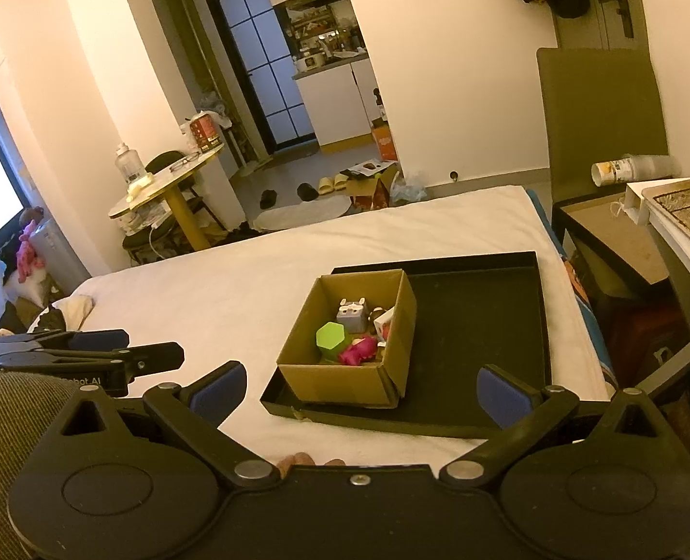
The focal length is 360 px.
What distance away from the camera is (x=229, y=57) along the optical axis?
2.910 meters

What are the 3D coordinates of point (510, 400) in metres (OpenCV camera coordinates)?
(0.049, 0.036, 0.095)

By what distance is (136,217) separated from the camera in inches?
70.33

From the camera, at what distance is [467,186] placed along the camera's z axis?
169.6 cm

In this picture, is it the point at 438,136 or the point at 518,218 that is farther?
the point at 438,136

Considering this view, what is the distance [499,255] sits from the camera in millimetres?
603

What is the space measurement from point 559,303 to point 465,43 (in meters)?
1.386

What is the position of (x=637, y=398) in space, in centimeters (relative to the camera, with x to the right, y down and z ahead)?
(7.3, 3.0, 6.6)

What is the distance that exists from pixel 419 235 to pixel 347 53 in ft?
7.846

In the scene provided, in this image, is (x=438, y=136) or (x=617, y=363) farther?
(x=438, y=136)

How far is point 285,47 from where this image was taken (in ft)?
9.323

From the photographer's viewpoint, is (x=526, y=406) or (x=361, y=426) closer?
(x=526, y=406)

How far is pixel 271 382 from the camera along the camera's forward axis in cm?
54.8

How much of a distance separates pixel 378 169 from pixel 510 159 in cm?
68.7

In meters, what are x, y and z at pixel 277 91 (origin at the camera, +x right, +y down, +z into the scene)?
(-0.672, -1.821, 3.140)

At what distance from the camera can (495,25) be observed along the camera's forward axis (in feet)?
3.991

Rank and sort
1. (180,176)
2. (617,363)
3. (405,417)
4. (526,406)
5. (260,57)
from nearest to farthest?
(526,406), (405,417), (617,363), (180,176), (260,57)

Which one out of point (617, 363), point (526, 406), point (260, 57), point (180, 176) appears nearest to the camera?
point (526, 406)

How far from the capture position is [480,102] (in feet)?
4.846

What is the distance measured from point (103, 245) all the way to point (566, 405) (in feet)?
7.064

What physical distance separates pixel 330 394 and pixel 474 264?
0.351 meters

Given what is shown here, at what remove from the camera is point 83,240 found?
1.617 m

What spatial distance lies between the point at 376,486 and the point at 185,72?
3747mm
